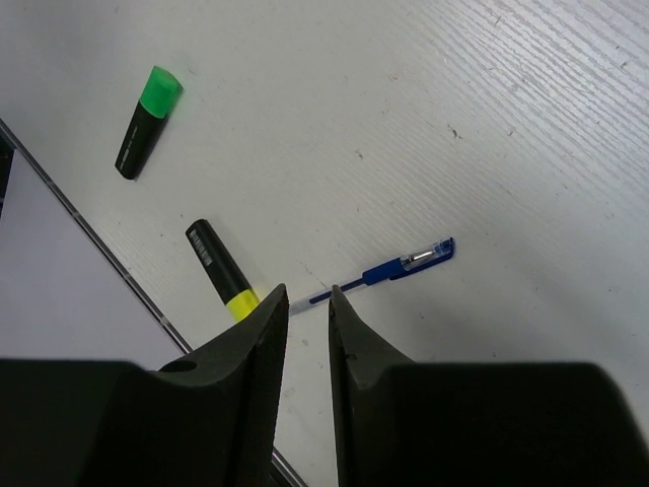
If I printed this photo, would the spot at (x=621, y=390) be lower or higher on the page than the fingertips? In the photo, the spot at (x=621, y=390) appears lower than the fingertips.
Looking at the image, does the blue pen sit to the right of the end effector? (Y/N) Y
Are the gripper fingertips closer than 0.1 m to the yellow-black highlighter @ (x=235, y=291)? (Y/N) N
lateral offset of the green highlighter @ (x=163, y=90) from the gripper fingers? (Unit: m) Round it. Around 0.13 m to the left.
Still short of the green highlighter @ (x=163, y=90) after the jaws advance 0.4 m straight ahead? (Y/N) N
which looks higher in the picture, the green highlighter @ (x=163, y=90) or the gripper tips In the picture, the green highlighter @ (x=163, y=90) appears higher than the gripper tips.
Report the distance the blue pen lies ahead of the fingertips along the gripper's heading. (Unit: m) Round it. That'd be 0.07 m.
